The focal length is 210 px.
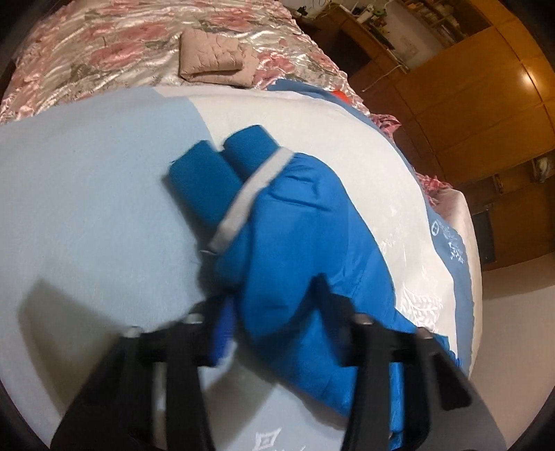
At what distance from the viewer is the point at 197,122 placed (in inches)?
5.91

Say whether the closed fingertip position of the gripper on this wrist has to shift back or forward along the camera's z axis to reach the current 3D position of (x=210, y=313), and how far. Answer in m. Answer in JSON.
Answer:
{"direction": "back", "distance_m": 0.043}

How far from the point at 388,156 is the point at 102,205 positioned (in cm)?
38.3

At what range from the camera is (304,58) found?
86.4 centimetres

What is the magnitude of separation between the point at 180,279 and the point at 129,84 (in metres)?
0.739

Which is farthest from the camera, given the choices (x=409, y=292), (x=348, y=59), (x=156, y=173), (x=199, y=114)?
(x=348, y=59)

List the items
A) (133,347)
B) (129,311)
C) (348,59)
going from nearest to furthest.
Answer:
1. (133,347)
2. (129,311)
3. (348,59)

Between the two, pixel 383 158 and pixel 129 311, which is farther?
pixel 383 158

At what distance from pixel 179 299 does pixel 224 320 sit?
47 mm

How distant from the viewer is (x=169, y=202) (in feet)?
0.409

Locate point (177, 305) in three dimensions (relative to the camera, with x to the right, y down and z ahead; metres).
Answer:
(-0.061, 0.047, 0.115)

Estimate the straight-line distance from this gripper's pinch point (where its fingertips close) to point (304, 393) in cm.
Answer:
10.2

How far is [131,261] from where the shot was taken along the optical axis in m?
0.106

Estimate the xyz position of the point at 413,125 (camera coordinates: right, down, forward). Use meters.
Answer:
(1.219, -0.932, 1.466)

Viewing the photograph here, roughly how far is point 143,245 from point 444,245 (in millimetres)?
539

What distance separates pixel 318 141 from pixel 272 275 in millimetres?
170

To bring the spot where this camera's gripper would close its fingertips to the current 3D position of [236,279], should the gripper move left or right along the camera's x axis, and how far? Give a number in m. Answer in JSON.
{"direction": "left", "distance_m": 0.021}

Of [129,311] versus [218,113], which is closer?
[129,311]

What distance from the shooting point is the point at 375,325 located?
74mm

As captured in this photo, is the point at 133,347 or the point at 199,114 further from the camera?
the point at 199,114

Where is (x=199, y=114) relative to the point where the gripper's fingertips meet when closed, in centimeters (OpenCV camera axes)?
(-6.5, -13.2, 2.3)

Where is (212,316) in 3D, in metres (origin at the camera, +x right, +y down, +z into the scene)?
(-0.028, 0.038, 0.085)

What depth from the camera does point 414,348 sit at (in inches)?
2.38

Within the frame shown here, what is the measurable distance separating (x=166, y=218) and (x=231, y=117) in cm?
10.9

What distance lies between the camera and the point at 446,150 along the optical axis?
1.344 meters

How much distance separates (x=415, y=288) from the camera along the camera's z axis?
0.270 meters

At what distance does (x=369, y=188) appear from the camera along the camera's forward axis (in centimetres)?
24.8
